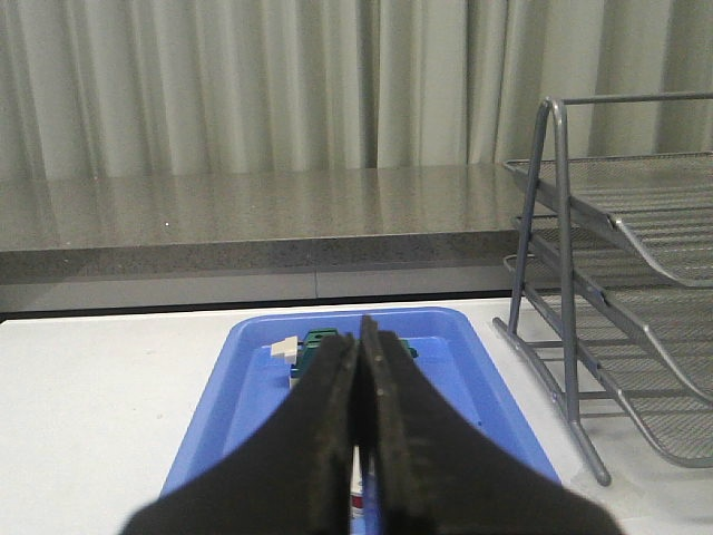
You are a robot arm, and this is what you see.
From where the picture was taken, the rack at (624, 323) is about 37.4 centimeters away.
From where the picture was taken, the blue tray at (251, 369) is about 56.9 centimeters away.
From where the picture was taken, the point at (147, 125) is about 129.8 centimeters away.
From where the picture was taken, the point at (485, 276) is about 73.7 centimeters away.
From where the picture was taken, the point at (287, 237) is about 72.0 centimeters away.
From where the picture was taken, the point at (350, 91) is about 126.1 centimeters away.
